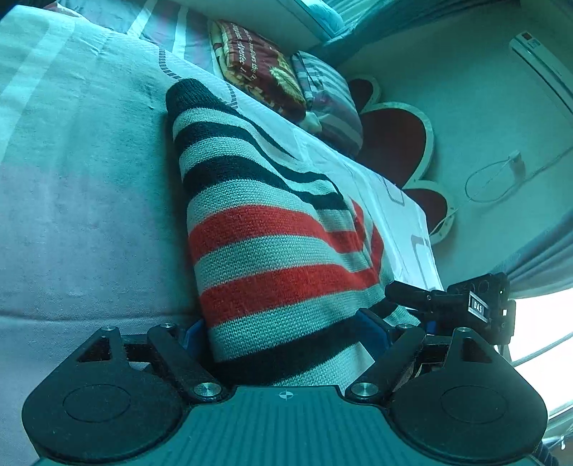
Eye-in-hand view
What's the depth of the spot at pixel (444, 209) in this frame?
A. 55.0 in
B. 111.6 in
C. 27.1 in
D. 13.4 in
A.
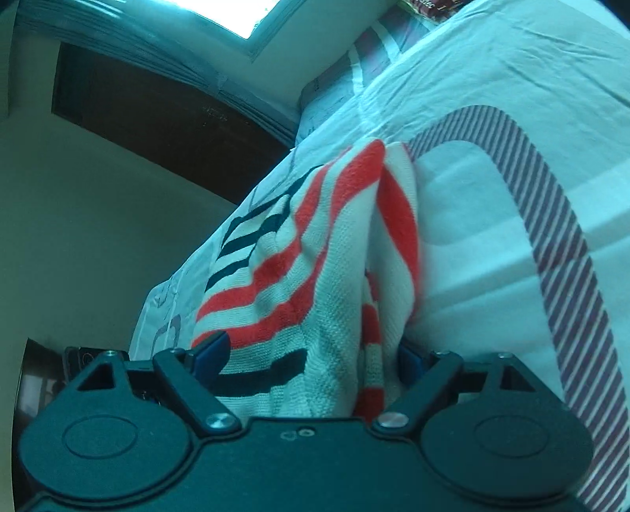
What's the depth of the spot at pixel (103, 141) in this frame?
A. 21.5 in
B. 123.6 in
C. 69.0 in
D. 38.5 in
C.
